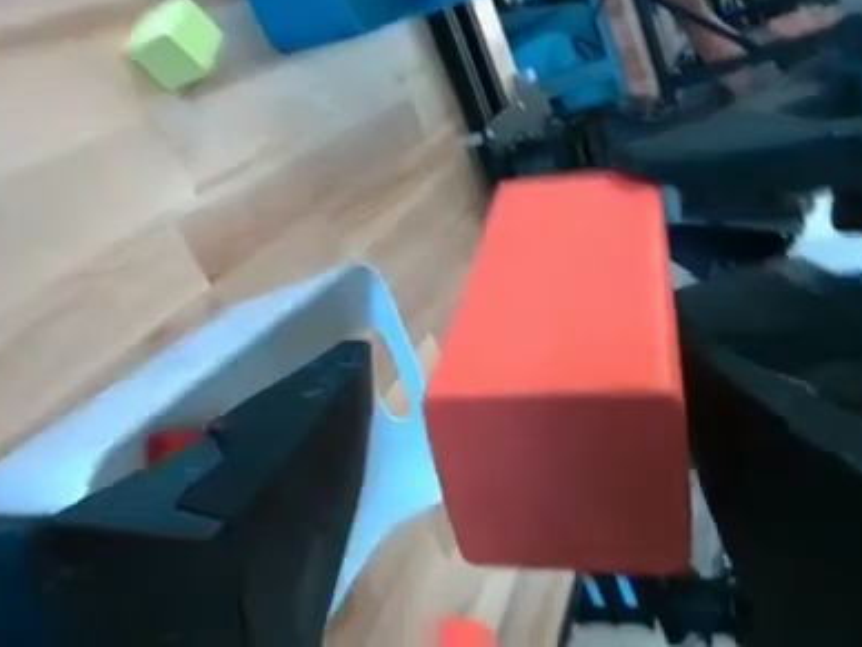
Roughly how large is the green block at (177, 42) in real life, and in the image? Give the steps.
Physical size ≈ 4.2 cm
Endpoints: (148, 72), (206, 14)
Size in pixels = sqrt((206 - 148)^2 + (72 - 14)^2) = 82 px
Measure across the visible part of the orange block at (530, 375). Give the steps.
Physical size ≈ 2.9 cm
Endpoints: (435, 379), (679, 371)
Size in pixels = sqrt((679 - 435)^2 + (379 - 371)^2) = 244 px
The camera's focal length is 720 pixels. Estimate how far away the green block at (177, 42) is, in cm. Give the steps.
Depth = focal length * physical size / size in pixels = 720 * 4.2 / 82 = 36.9 cm
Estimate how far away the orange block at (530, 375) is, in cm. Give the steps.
Depth = focal length * physical size / size in pixels = 720 * 2.9 / 244 = 8.6 cm
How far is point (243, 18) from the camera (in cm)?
44.3
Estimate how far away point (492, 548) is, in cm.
9.4
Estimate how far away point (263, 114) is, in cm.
44.2
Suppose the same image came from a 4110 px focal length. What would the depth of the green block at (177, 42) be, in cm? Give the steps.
Depth = focal length * physical size / size in pixels = 4110 * 4.2 / 82 = 210.5 cm
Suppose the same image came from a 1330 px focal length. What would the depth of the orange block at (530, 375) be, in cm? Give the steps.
Depth = focal length * physical size / size in pixels = 1330 * 2.9 / 244 = 15.8 cm
